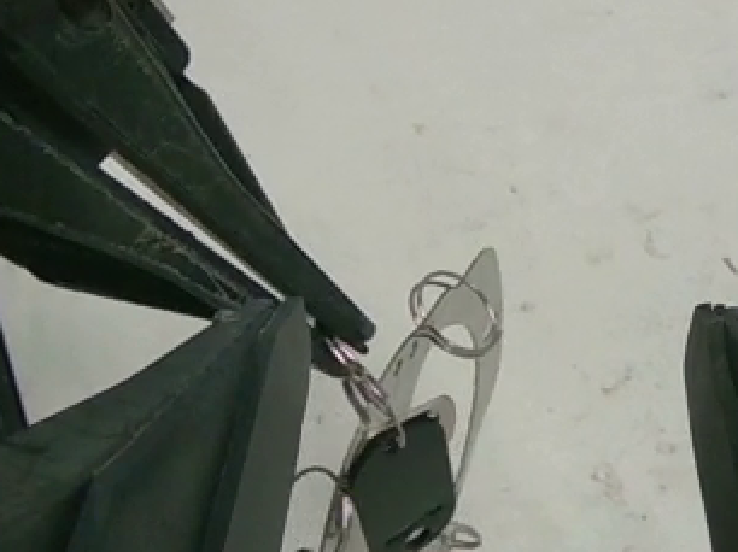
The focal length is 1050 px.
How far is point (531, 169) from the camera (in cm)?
59.3
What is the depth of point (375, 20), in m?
0.669
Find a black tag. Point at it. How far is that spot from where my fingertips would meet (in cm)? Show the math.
Where the fingertips would meet: at (494, 320), depth ≈ 14.9 cm
Black tag: at (399, 476), depth ≈ 20.2 cm
Ahead = object depth − fingertip depth = 20.2 − 14.9 = 5.3 cm
Right of the fingertips ≈ -1.9 cm
Down from the fingertips ≈ 3.7 cm
Distance = √(ahead² + right² + down²) = √(5.3² + (-1.9)² + 3.7²) = 6.7 cm
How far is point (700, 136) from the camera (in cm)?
61.2
